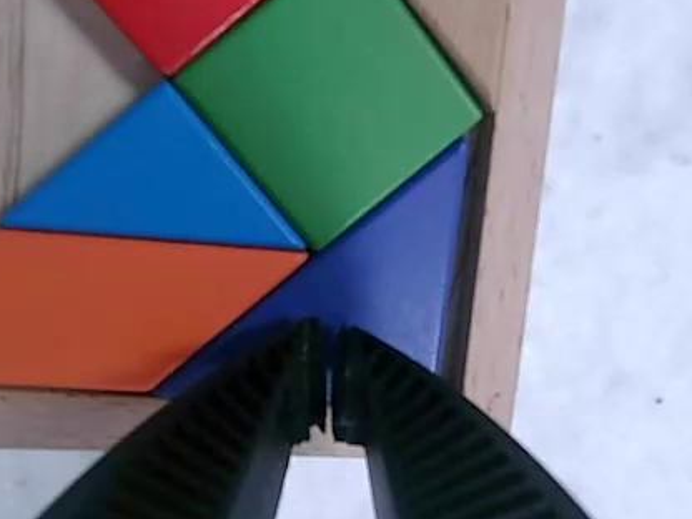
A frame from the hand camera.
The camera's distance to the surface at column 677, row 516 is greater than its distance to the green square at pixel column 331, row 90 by 3.0 cm.
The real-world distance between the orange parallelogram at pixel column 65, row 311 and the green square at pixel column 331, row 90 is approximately 5.4 cm.
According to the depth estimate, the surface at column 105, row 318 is 11.9 cm from the camera.
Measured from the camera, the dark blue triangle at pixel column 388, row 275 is 12.2 cm away.
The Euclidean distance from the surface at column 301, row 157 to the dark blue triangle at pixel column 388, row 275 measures 2.4 cm.
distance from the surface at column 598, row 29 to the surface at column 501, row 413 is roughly 6.9 cm
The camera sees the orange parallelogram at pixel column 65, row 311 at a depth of 11.8 cm.
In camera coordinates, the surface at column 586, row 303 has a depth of 13.7 cm.
